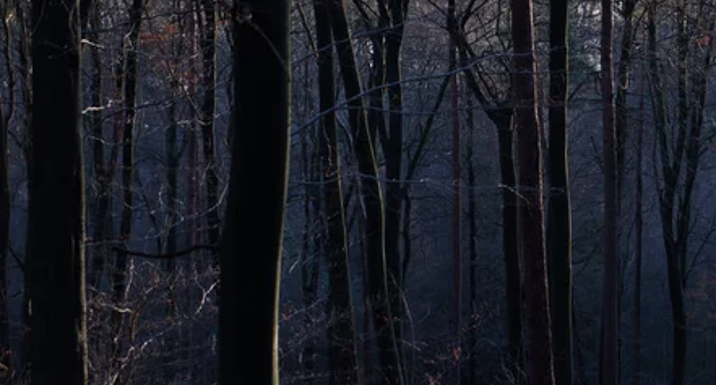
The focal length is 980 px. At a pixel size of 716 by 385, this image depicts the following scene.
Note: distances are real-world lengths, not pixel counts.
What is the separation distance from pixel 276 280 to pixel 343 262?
33.5ft

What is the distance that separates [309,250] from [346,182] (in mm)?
2227

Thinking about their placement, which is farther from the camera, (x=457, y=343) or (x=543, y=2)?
(x=543, y=2)

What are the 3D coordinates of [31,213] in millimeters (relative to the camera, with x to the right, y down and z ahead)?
(-2760, 180, 8461)

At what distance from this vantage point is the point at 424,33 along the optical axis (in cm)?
2771

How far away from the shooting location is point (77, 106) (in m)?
8.70

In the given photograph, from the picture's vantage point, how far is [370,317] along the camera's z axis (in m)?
21.1

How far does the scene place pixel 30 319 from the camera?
8.56 m

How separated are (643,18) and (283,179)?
1698 centimetres

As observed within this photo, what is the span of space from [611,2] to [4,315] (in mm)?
12256

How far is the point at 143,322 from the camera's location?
14100mm

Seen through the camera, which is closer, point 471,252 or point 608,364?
point 608,364

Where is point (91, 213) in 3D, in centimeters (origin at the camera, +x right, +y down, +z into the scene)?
(-619, 49, 2321)

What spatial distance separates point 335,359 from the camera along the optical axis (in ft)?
65.7

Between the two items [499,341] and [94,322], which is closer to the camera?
[94,322]

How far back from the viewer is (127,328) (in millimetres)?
12508

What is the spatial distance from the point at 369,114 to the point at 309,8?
3.02m

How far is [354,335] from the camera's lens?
1767 cm

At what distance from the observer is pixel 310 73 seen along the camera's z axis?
30525 mm

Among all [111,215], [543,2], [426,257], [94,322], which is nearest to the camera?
[94,322]

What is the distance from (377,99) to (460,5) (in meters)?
3.36

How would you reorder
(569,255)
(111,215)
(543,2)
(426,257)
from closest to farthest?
(569,255) → (111,215) → (543,2) → (426,257)

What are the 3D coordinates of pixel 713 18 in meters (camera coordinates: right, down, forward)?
(7.76, -3.79, 21.21)
